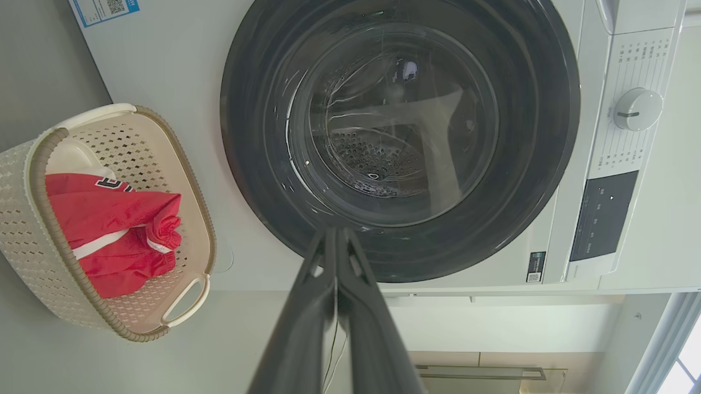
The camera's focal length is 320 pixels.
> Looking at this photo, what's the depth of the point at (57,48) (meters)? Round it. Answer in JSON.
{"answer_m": 0.43}
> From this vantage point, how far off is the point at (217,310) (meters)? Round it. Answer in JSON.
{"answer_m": 0.75}
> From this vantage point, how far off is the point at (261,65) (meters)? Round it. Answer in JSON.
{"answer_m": 0.40}
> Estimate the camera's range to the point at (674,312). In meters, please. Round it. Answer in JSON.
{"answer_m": 2.38}
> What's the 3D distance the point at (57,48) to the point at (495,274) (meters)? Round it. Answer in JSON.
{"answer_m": 0.75}
